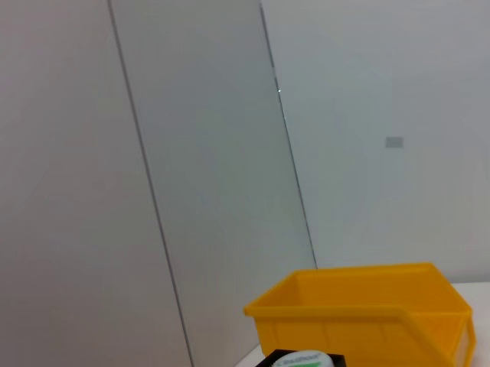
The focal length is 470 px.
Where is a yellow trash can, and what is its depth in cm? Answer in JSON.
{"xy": [360, 313], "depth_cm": 46.2}
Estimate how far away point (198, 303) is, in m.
0.64
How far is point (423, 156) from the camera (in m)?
0.81
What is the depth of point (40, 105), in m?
0.50
